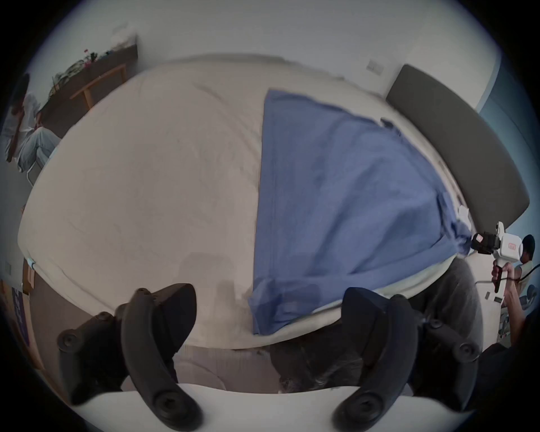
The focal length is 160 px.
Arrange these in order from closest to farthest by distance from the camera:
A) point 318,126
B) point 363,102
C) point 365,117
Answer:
1. point 318,126
2. point 365,117
3. point 363,102

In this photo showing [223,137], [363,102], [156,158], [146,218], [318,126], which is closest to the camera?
[146,218]

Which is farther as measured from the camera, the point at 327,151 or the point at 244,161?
the point at 327,151

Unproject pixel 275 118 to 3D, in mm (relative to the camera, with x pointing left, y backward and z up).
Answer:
(-9, -275, 191)

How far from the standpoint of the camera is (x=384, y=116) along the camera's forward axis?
549mm

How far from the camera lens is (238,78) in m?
0.380

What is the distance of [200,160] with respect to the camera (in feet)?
0.643

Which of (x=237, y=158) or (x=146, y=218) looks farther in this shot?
(x=237, y=158)

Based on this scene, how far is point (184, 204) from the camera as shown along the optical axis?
16.5 centimetres

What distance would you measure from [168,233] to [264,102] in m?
0.332

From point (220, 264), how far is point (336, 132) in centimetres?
33.0

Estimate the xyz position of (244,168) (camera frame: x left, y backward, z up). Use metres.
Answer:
(0.034, -0.203, 0.063)

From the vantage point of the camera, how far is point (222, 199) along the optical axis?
0.177 meters

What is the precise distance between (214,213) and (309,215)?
0.370ft

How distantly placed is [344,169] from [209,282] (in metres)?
0.254

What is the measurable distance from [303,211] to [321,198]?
0.036 m

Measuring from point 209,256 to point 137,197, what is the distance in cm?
12.5

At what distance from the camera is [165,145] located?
19.9 cm

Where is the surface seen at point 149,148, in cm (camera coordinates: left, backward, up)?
(19.1, -19.1, 10.7)

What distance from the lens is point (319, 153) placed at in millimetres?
247

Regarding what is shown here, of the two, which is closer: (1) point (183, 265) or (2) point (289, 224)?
(1) point (183, 265)

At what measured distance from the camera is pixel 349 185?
0.750 ft

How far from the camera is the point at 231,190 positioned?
0.605 ft
